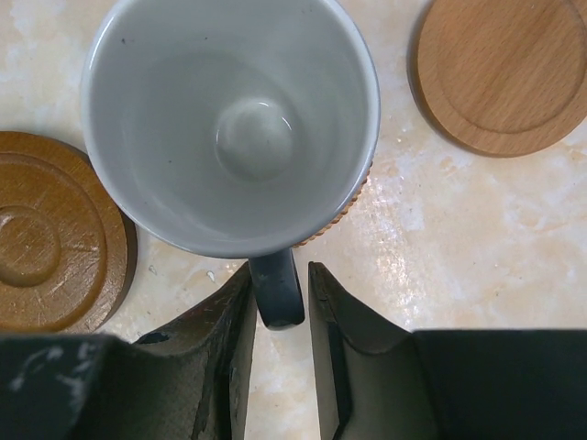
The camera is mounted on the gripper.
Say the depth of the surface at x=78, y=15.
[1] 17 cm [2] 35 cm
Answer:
[1]
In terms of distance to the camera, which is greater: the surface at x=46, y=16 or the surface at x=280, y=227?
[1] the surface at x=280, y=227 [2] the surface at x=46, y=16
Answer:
[2]
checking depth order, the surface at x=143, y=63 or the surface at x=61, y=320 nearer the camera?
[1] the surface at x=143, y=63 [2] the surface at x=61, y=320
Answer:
[1]
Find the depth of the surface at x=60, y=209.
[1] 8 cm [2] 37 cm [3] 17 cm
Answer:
[3]
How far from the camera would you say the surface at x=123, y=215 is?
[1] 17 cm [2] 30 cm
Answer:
[1]
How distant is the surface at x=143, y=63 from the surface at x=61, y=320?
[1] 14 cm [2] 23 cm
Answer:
[1]
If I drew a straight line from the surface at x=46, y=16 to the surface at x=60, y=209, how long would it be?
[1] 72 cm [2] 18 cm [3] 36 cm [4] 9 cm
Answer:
[4]
